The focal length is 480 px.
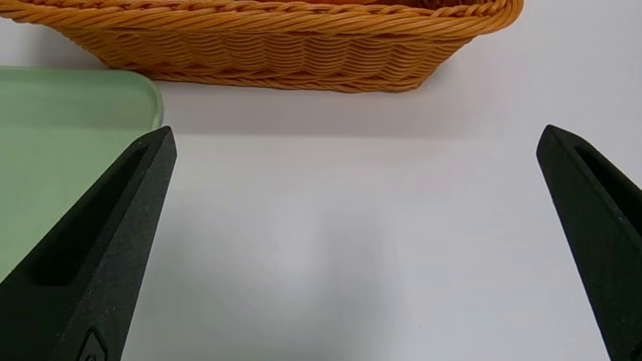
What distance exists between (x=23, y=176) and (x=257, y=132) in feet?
0.471

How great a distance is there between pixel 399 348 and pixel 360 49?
0.166m

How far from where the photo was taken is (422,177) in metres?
0.301

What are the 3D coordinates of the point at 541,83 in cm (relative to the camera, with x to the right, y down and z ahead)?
(16.5, -7.3, 35.7)

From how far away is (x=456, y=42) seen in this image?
0.268m

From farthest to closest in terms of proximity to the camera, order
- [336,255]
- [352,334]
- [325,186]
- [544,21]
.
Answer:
1. [544,21]
2. [325,186]
3. [336,255]
4. [352,334]

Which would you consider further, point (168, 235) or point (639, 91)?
point (639, 91)

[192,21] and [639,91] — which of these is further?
[639,91]

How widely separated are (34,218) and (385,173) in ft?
0.681

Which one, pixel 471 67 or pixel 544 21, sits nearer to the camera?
pixel 471 67

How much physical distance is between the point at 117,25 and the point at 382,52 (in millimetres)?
147

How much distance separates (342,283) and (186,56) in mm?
170

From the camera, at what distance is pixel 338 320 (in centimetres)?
24.5

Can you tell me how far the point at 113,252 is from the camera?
0.280ft

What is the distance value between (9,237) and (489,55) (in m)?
0.349

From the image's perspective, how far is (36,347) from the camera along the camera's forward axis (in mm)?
65

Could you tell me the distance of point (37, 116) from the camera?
1.009 feet

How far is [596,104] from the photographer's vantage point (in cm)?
34.8

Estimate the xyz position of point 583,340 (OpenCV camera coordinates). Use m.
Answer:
(0.134, 0.081, 0.247)

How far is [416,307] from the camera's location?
0.826 ft

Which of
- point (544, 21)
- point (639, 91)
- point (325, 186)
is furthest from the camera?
point (544, 21)

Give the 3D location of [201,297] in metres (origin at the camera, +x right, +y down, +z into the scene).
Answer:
(-0.062, 0.061, 0.248)

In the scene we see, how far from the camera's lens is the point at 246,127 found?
318 mm
